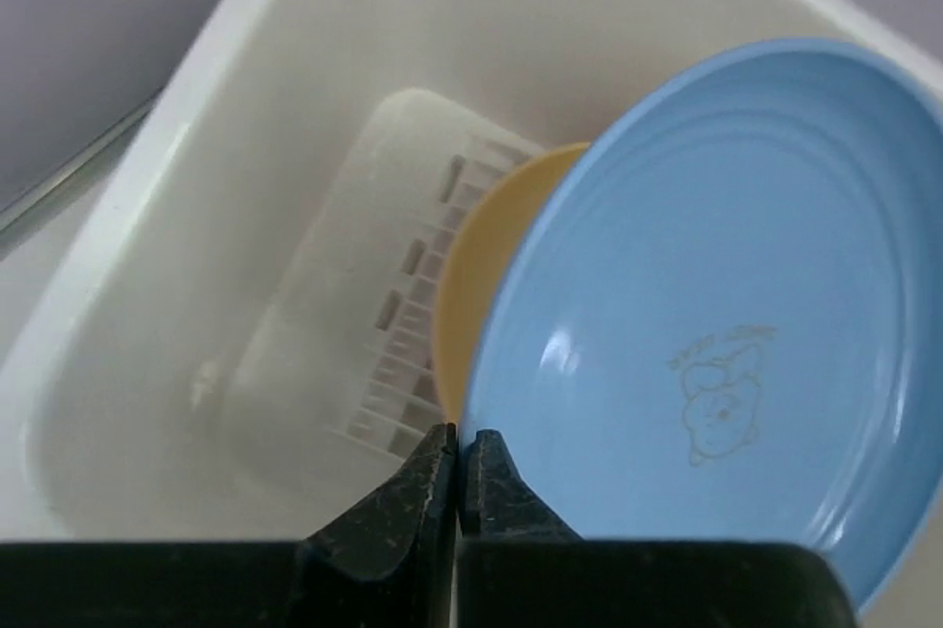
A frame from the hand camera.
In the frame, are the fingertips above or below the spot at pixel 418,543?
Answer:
The fingertips appear above the spot at pixel 418,543 in the frame.
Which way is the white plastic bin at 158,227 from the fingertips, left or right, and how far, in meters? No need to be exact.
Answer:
Close to 0.08m left.
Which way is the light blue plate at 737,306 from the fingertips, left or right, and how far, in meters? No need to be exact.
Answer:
Close to 0.08m right.
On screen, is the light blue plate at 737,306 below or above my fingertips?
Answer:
The light blue plate at 737,306 appears above the fingertips in the shot.
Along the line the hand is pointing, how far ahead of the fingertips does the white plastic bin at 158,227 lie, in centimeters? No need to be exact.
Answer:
5cm or so.
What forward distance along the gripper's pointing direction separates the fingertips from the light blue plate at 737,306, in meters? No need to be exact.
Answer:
0.05m ahead.
